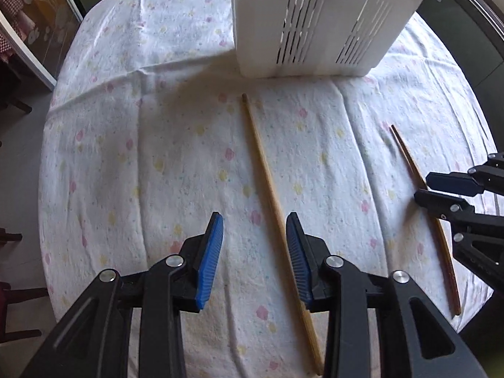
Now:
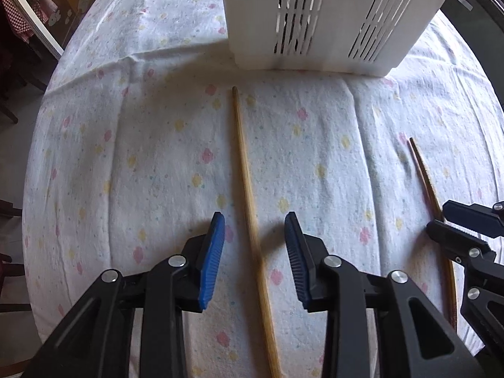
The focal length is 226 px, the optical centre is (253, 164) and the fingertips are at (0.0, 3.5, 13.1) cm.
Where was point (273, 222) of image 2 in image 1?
[291, 203]
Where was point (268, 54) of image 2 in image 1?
[270, 65]
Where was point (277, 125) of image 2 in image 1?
[284, 124]
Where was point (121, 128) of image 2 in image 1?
[143, 137]
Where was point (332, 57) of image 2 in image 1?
[323, 64]
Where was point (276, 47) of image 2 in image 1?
[278, 58]
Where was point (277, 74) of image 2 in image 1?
[277, 81]
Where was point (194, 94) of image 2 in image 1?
[208, 102]
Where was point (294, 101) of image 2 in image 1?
[295, 102]
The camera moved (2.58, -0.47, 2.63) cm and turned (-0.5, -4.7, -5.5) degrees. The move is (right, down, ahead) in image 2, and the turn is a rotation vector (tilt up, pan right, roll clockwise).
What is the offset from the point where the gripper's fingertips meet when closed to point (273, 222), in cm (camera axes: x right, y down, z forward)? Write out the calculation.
In image 1: (291, 203)
Lens distortion: small
Without the rotation = (291, 203) rotated by (0.5, 4.7, 5.5) degrees = (306, 206)
Parallax in x = 306 - 273 = 33 px
Pixels from centre = 306 - 253 = 53 px
Depth = (focal length · move right - pixels from centre · move ahead) / parallax = (226 · 2.58 - 53 · 2.63) / 33 = (583.08 - 139.39) / 33 = 443.69 / 33 = 13.4 cm
Right of the camera = (x - centre x) · depth / focal length = (273 - 253) · 13.4 / 226 = 1.2 cm
Down from the camera = (y - centre y) · depth / focal length = (222 - 164) · 13.4 / 226 = 3.4 cm
From the fingertips = (right, down, depth) - fingertips = (1.2, 3.4, 13.4) - (0.0, 3.5, 13.1) = (1.2, -0.1, 0.3) cm
Between the fingers? yes
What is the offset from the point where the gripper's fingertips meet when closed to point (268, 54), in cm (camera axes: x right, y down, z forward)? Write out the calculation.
In image 1: (270, 65)
Lens distortion: small
Without the rotation = (270, 65) rotated by (0.5, 4.7, 5.5) degrees = (299, 65)
Parallax in x = 299 - 268 = 31 px
Pixels from centre = 299 - 253 = 46 px
Depth = (focal length · move right - pixels from centre · move ahead) / parallax = (226 · 2.58 - 46 · 2.63) / 31 = (583.08 - 120.98) / 31 = 462.1 / 31 = 14.9 cm
Right of the camera ≈ 1.0 cm
Down from the camera ≈ -7.9 cm
From the fingertips = (right, down, depth) - fingertips = (1.0, -7.9, 14.9) - (0.0, 3.5, 13.1) = (1.0, -11.4, 1.8) cm
Between the fingers? no
